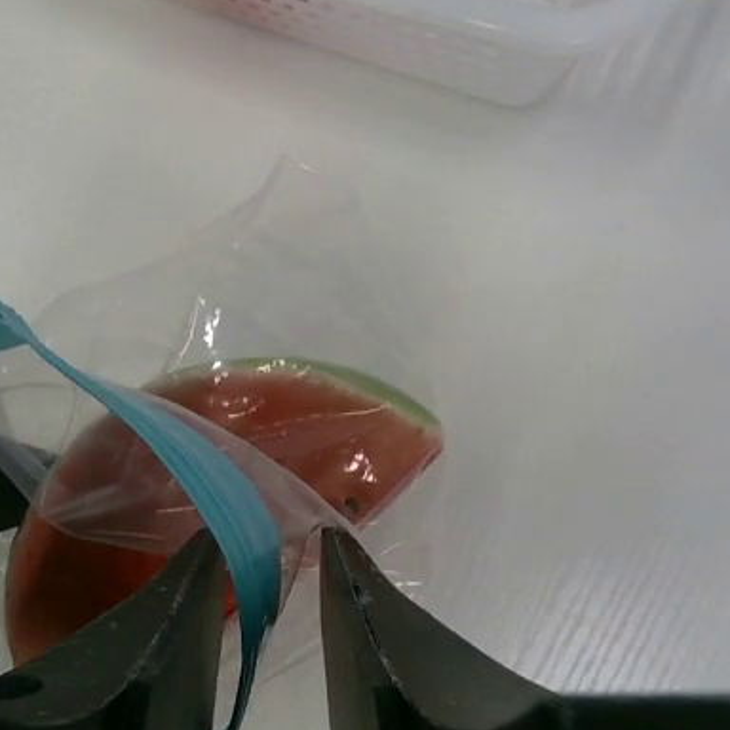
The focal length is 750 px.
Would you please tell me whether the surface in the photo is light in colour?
Yes, the surface is a pale white or grey.

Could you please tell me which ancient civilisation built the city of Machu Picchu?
Machu Picchu was built by the Inca civilisation.

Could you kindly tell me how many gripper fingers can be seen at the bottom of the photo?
There are two gripper fingers.

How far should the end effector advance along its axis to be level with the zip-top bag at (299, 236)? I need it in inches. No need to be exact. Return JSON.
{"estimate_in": 8}

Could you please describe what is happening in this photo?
A dark two-fingered gripper is positioned at a clear plastic bag with a blue zip strip, on a pale surface. Inside the bag is something red with a green edge that looks like a slice of watermelon. Part of a white, perforated container is visible at the top.

